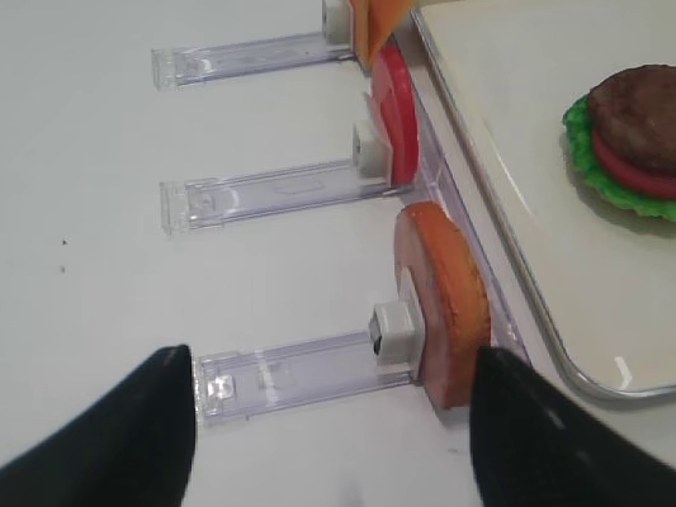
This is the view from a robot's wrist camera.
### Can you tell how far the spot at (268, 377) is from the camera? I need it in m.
0.336

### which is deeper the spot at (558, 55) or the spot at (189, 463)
spot at (558, 55)

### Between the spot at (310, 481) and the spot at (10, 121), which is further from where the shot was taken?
spot at (10, 121)

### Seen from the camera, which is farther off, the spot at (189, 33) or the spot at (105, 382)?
spot at (189, 33)

